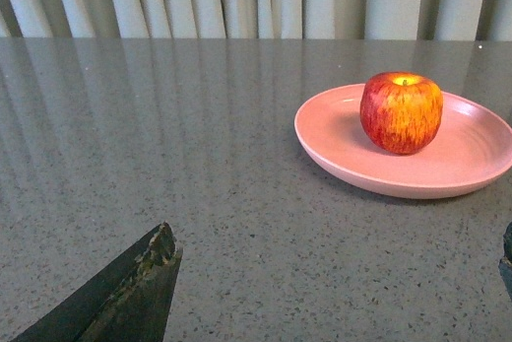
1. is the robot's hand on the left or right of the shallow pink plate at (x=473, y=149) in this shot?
left
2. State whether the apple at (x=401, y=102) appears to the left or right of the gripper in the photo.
right
